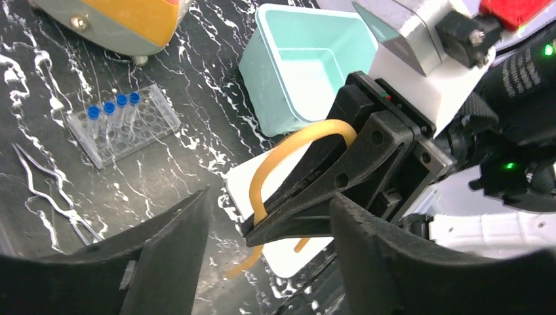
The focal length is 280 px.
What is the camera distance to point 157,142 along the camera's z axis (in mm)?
457

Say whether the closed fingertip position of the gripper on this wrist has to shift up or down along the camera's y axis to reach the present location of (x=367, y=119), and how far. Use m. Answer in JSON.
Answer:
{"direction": "up", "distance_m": 0.041}

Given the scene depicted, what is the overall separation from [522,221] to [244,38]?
592mm

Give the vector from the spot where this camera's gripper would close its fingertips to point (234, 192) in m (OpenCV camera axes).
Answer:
(-0.064, 0.038, 0.340)

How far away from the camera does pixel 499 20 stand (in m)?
0.113

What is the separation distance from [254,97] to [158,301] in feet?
1.634

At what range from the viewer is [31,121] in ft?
1.240

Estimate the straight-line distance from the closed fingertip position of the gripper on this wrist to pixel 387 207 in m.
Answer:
0.077

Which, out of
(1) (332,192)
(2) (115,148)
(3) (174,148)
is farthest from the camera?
(3) (174,148)

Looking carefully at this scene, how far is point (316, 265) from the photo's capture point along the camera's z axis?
54.3 centimetres

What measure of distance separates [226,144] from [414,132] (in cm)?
40.7

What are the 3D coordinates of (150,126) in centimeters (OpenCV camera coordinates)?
(-19.2, -5.3, 44.3)

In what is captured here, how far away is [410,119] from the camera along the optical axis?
0.145m

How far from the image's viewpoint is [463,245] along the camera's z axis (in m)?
0.471

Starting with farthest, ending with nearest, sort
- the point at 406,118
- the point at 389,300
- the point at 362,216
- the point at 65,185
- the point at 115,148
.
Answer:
the point at 115,148
the point at 65,185
the point at 406,118
the point at 362,216
the point at 389,300

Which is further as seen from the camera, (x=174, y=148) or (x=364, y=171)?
(x=174, y=148)

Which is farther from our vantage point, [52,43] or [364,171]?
[52,43]

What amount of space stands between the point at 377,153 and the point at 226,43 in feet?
1.706

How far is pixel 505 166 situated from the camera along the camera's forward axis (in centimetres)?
21.3

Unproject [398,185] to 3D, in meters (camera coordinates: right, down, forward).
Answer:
(0.078, 0.016, 0.176)

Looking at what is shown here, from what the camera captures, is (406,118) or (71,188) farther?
(71,188)

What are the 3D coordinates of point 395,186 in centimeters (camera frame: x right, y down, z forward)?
(7.7, 1.7, 17.8)

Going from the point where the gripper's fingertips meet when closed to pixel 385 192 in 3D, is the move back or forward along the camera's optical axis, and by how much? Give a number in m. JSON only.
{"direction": "forward", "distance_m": 0.026}

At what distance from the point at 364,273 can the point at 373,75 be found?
12.8 centimetres

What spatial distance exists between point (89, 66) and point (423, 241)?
512 millimetres

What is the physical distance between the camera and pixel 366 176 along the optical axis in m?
0.167

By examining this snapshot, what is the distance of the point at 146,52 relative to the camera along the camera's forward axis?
16.55 inches
